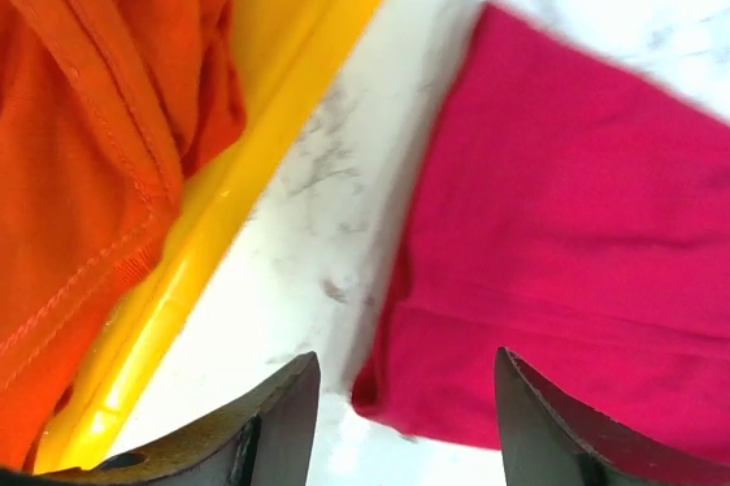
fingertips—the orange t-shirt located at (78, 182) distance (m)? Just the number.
0.097

